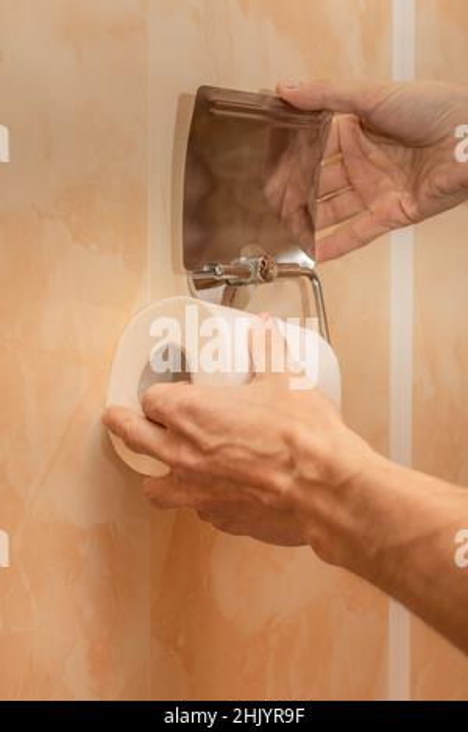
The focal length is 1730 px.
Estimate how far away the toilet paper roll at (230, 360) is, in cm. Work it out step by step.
Edge pixels: (107, 386), (341, 385)
Physical size ≈ 14.7 cm
Size in pixels = √((341 − 107)² + (386 − 385)²) = 234 px
Distance = focal length × physical size ÷ size in pixels = 1730 × 14.7 ÷ 234 = 108.7 cm
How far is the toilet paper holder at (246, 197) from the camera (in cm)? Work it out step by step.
Edge pixels: (227, 88), (227, 305)
Physical size ≈ 14.6 cm
Size in pixels = 305 − 88 = 217 px
Distance = focal length × physical size ÷ size in pixels = 1730 × 14.6 ÷ 217 = 116.4 cm
